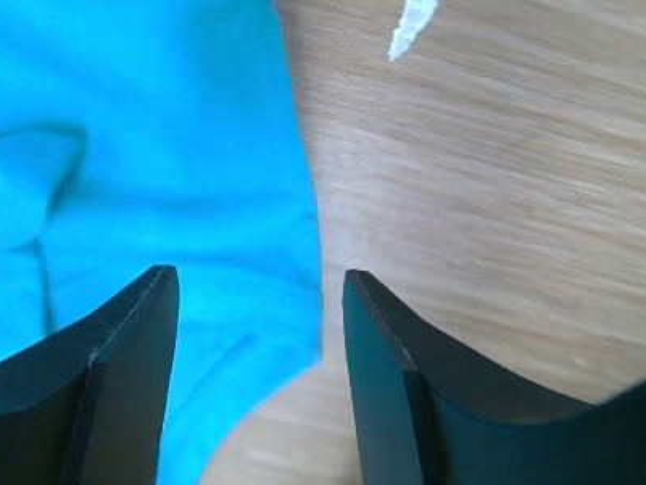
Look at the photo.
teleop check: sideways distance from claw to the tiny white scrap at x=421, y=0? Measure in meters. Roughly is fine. Measured left/right from the fingertips, the tiny white scrap at x=421, y=0 sits 0.05 meters to the right.
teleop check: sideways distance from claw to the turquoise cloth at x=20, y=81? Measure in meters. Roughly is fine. Measured left/right from the fingertips, the turquoise cloth at x=20, y=81 sits 0.08 meters to the left.
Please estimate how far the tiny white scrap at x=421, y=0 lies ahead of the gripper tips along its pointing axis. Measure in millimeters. Moving straight along its axis, the tool tip reaches the level of the tiny white scrap at x=421, y=0 after 102 millimeters.
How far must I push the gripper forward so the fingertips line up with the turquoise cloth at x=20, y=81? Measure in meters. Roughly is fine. Along where the gripper points, the separation between its tips and the turquoise cloth at x=20, y=81 is 0.08 meters.
